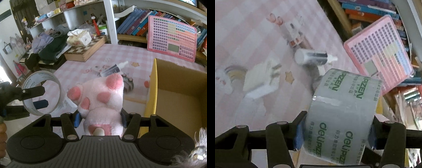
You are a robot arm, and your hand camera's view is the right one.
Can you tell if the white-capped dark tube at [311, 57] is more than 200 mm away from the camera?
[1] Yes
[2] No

1

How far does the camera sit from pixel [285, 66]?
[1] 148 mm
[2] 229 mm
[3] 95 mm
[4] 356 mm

4

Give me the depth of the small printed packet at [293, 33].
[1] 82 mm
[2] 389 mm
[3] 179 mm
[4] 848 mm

2

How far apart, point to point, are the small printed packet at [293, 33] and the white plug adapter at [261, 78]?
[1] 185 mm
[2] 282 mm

1

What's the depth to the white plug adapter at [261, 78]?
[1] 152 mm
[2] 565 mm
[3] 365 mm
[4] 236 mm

4

